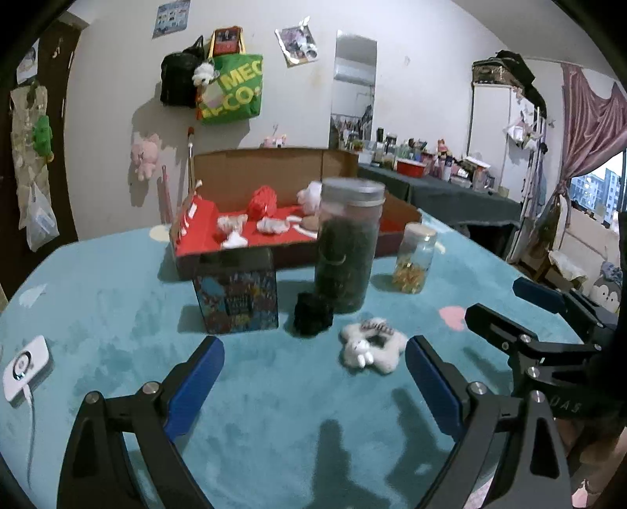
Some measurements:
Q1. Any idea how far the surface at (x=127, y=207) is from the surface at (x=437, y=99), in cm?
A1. 230.3 centimeters or so.

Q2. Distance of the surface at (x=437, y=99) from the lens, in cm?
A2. It's 132.0 centimeters away.

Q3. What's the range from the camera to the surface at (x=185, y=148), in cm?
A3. Approximately 107.7 centimeters.

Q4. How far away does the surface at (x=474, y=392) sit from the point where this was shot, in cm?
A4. I'd say 6.2 centimeters.

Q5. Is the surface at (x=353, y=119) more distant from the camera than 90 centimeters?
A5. yes

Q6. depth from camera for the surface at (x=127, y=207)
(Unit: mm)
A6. It's 1105 millimeters away.

